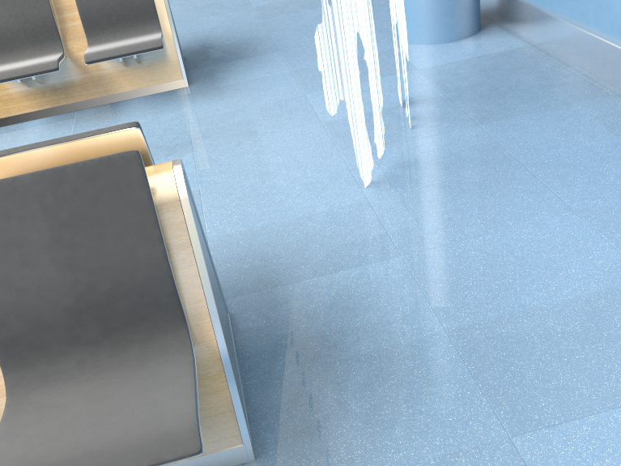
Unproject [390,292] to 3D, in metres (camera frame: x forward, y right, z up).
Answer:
(2.62, 0.29, -0.22)

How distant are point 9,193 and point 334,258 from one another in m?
1.40

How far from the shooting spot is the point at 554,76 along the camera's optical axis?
4123mm

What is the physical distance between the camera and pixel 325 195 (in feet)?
10.9

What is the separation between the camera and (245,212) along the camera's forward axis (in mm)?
3313

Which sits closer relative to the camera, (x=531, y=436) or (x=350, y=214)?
(x=531, y=436)

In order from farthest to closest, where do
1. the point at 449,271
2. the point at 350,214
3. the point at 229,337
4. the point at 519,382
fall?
1. the point at 350,214
2. the point at 449,271
3. the point at 229,337
4. the point at 519,382

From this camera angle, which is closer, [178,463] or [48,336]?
[48,336]

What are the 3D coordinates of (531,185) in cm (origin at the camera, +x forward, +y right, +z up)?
(312, 96, 20)

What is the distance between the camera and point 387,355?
2344 millimetres

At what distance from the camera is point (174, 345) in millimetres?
1915

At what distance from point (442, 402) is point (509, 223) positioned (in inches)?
40.5

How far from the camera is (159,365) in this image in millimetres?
1878

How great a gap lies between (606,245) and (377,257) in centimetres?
86

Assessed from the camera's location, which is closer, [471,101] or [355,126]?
[355,126]

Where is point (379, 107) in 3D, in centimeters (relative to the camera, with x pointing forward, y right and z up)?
(335, 32, 58)

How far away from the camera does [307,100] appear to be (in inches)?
173

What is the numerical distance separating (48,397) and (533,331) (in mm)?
1483

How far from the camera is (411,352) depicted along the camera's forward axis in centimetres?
234

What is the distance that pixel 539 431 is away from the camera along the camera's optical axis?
6.50 ft

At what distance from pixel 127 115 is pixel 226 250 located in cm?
199

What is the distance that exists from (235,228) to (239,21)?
3.54 m

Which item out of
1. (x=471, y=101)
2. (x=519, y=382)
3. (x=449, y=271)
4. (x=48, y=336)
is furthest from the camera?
(x=471, y=101)
